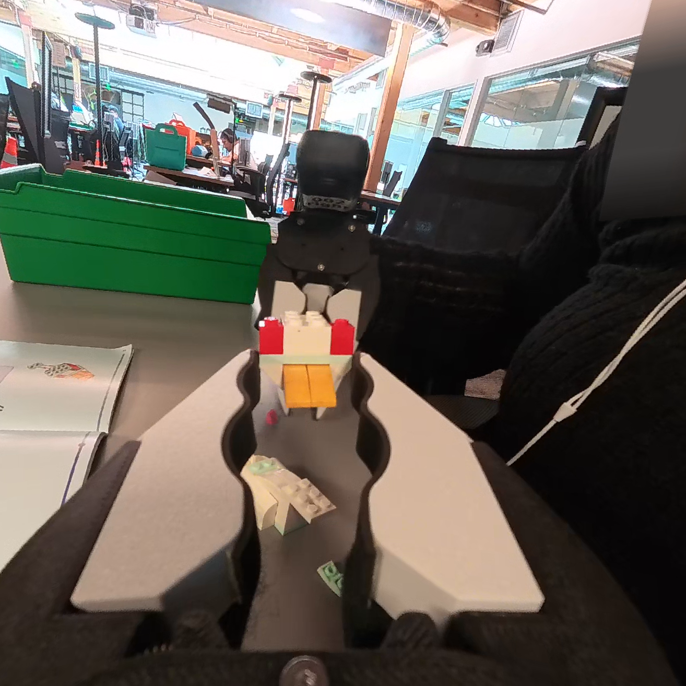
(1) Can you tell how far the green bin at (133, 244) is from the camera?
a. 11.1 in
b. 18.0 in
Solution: b. 18.0 in
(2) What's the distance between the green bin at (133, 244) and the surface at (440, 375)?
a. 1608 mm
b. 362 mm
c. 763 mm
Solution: b. 362 mm
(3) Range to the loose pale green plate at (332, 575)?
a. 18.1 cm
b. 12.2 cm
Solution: a. 18.1 cm
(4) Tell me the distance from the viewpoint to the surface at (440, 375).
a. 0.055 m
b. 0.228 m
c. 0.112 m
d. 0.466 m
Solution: d. 0.466 m
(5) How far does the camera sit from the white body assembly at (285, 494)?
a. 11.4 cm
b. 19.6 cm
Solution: b. 19.6 cm
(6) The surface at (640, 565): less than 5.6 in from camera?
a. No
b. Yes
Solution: a. No
